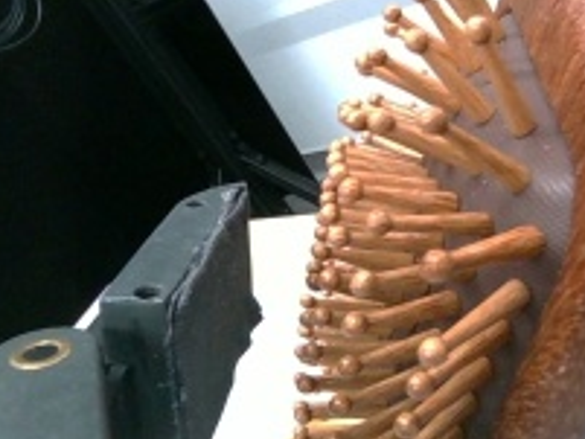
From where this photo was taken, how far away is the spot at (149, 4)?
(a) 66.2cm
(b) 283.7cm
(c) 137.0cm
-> (c)
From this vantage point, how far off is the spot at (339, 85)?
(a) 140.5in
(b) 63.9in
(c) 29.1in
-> (b)
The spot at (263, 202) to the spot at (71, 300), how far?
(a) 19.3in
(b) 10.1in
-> (a)
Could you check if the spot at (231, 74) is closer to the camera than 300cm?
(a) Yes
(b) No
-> (a)
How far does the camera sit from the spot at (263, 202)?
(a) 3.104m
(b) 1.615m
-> (b)
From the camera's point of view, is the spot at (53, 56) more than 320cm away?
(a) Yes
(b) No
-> (b)
